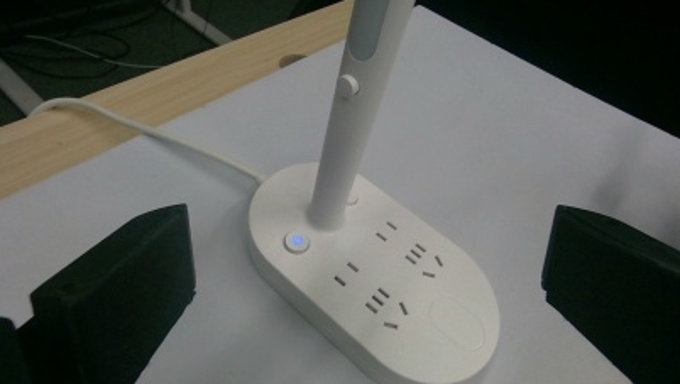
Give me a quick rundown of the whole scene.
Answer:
A white oval unit with power outlets, a glowing button and an upright post sits between two dark gripper fingers. A pale cord runs from its back to the left, over a light wood strip. The background is dark, with some cables at the upper left.
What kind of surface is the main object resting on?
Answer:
It's resting on a flat, plain whitish-grey surface.
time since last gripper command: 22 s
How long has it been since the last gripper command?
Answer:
It has been 22 s since the last gripper command.
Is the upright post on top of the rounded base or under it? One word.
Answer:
On
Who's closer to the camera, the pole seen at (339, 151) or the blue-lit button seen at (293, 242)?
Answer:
the pole
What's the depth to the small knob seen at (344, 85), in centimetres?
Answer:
around 15.6 cm
